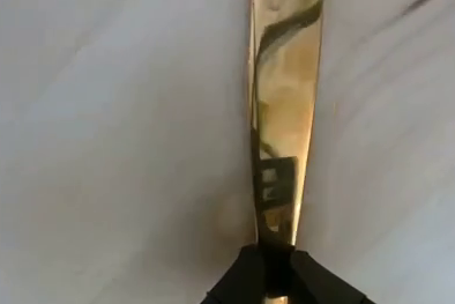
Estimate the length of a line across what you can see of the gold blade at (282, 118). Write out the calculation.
Real size ≈ 1.5 cm
Edges: (249, 117), (312, 119)
Size in the image = √((312 − 249)² + (119 − 117)²) = 63 px
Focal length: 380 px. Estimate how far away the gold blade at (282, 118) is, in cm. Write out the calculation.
Distance = focal length × real size ÷ size in the image = 380 × 1.5 ÷ 63 = 9.0 cm
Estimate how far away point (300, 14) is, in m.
0.083
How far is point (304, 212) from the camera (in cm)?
9.9
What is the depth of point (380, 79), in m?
0.093
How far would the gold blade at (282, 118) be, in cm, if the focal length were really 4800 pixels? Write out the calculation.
Distance = focal length × real size ÷ size in the image = 4800 × 1.5 ÷ 63 = 114.3 cm
